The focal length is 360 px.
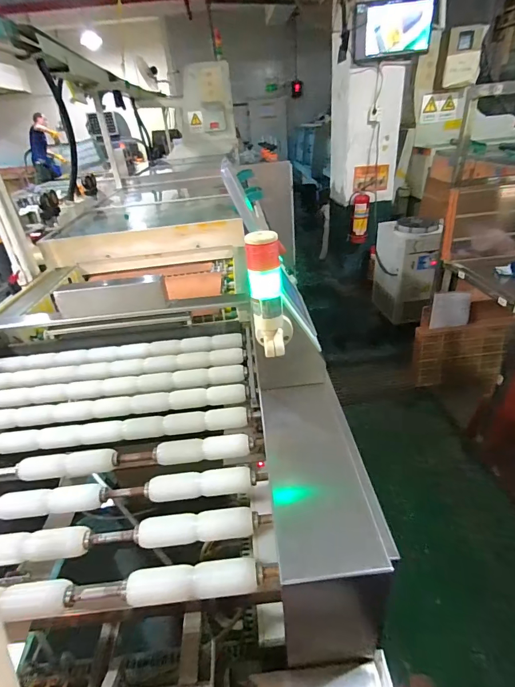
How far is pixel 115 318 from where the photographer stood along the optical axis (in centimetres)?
112.4

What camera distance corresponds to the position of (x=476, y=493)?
1.785 meters

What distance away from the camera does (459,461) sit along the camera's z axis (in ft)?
6.244

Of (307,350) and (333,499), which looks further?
(307,350)

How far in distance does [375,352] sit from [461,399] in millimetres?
591

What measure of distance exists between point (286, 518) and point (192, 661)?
31.1 centimetres

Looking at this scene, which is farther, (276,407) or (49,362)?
(49,362)

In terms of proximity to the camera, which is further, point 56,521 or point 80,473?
point 80,473

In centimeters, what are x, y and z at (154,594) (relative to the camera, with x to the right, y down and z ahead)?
(-14.3, 34.8, 50.4)

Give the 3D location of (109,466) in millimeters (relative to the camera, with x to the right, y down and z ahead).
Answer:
(-297, 247, 730)

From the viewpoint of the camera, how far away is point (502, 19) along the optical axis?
1431mm

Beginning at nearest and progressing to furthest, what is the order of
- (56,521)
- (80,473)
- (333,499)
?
(333,499) < (56,521) < (80,473)

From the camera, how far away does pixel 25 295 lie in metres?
1.420

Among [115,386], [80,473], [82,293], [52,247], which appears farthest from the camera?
[52,247]

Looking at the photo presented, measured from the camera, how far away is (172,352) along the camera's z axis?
1.033 metres

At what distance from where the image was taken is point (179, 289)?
5.572 feet

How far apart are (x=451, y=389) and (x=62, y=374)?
1.864 metres

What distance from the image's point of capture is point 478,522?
5.715 feet

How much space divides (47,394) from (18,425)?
0.118 metres

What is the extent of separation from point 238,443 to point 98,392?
433 mm

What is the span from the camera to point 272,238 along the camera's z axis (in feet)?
1.737

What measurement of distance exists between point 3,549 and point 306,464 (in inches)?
19.63

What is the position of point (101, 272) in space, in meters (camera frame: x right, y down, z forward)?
(-0.722, -0.330, 1.683)
